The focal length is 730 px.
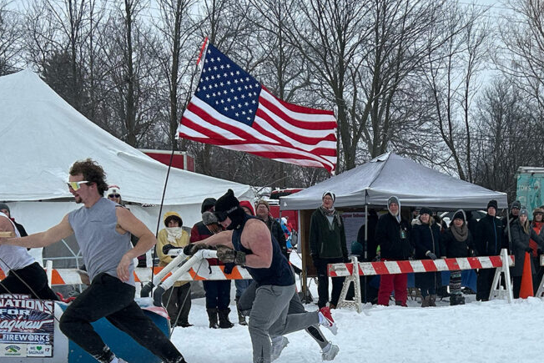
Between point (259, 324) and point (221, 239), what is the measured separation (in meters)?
0.85

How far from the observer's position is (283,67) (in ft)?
99.4

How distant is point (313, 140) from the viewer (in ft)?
29.0

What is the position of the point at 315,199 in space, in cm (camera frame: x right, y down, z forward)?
(91, 39, 1534)

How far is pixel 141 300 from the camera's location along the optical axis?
258 inches

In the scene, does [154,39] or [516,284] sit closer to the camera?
[516,284]

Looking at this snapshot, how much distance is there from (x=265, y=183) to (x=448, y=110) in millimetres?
13372

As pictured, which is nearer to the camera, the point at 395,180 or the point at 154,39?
the point at 395,180

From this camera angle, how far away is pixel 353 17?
100 ft

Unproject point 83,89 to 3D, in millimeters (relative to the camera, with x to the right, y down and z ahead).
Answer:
(-6962, -3406, 26708)

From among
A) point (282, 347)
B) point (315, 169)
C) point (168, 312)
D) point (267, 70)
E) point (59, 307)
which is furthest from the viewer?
point (315, 169)

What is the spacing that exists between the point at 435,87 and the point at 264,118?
2850 cm

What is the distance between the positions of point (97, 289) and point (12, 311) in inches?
33.0

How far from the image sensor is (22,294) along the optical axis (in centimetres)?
584

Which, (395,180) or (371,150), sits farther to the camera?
(371,150)

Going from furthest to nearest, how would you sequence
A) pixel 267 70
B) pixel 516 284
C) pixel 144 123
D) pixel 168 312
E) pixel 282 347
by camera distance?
1. pixel 267 70
2. pixel 144 123
3. pixel 516 284
4. pixel 168 312
5. pixel 282 347

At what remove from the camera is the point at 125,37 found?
2573 centimetres

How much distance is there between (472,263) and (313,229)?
2.86m

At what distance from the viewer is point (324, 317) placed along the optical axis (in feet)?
24.1

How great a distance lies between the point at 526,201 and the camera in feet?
81.9

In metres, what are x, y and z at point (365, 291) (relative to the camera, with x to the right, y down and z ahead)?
(1.64, 1.93, 12.89)

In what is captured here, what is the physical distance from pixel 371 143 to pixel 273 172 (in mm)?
4349

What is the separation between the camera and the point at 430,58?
32.7 metres
